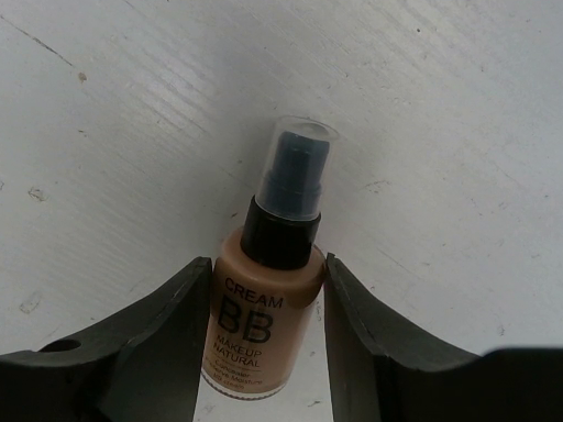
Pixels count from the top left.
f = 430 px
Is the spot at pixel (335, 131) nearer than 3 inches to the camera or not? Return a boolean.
False
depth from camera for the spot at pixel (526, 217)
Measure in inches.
Its depth is about 6.1 inches.
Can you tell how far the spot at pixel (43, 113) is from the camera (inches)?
About 5.6 inches.
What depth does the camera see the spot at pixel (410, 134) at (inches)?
I'd estimate 5.6 inches.
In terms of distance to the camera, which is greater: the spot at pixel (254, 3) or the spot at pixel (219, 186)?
The spot at pixel (219, 186) is deeper.
